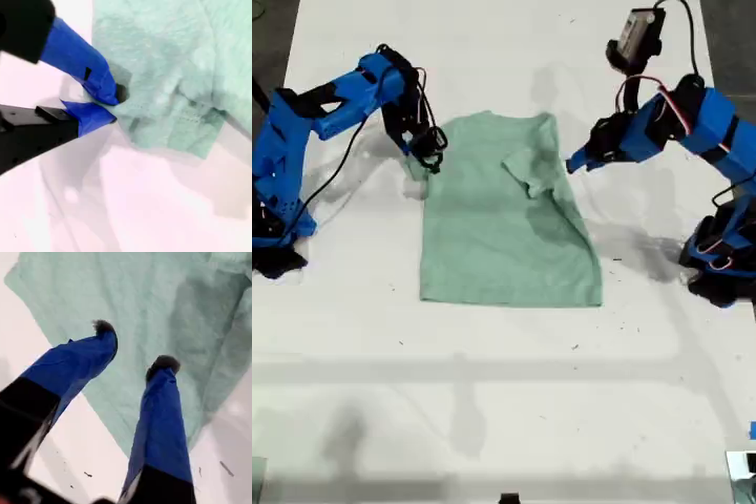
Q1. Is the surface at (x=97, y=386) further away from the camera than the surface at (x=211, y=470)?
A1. yes

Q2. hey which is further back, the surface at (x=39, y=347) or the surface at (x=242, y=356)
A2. the surface at (x=39, y=347)

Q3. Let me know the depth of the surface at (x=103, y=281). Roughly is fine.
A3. 34 centimetres

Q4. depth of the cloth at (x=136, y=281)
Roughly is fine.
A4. 32 centimetres

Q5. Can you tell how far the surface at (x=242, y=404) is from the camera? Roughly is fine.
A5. 30 centimetres

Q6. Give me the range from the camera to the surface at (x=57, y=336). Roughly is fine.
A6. 39 centimetres

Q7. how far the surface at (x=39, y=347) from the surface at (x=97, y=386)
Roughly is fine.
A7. 9 centimetres

